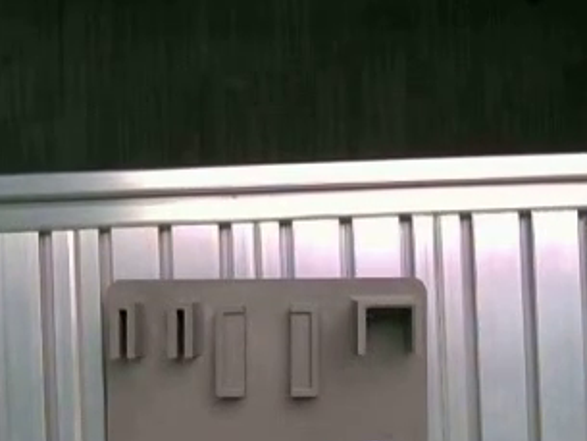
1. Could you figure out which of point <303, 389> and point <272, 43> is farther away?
Point <272, 43>
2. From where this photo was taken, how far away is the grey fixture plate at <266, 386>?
48.2 cm
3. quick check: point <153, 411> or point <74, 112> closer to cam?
Point <153, 411>
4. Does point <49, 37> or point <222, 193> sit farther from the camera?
Point <49, 37>
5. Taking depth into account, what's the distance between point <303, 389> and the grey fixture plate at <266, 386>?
2.4 cm
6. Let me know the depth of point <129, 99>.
136.1 cm
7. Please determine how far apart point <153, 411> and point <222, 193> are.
14.9 cm
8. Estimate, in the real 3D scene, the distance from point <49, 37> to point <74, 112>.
13.9 cm
